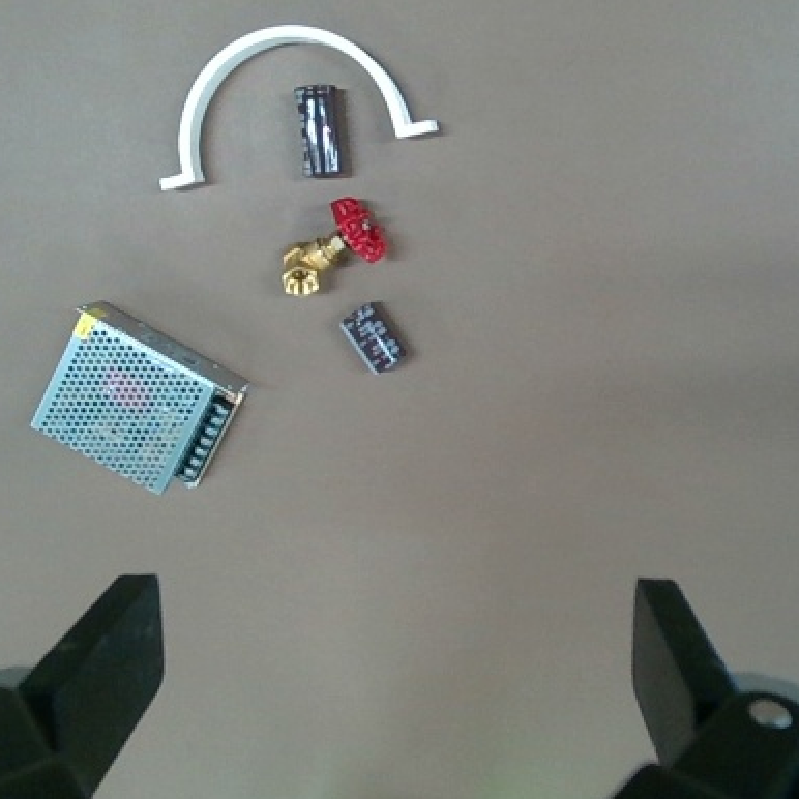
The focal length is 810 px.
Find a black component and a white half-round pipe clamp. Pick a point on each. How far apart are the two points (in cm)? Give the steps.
Black component: pixel (319, 102), depth ≈ 55.4 cm
White half-round pipe clamp: pixel (237, 52), depth ≈ 55.5 cm
Offset in the image plane ≈ 6.8 cm
Depth offset = 55.5 − 55.4 = 0.1 cm
Straight-line distance = √(offset in the image plane² + depth offset²) = √(6.8² + 0.1²) = 6.8 cm
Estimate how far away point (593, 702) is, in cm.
64.9
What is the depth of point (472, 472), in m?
0.62
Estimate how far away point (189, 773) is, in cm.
67.9
